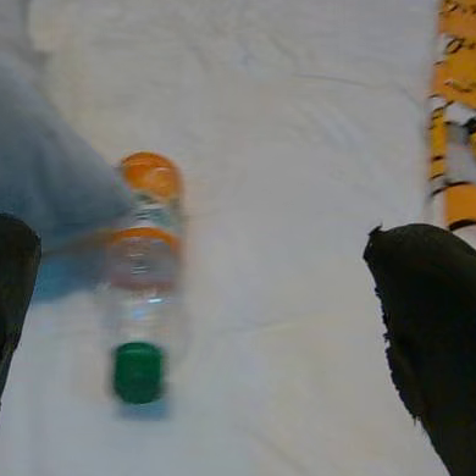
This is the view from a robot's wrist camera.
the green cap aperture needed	25 millimeters
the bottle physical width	49 millimeters
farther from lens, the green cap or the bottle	the bottle
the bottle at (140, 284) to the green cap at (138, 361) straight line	62 millimeters
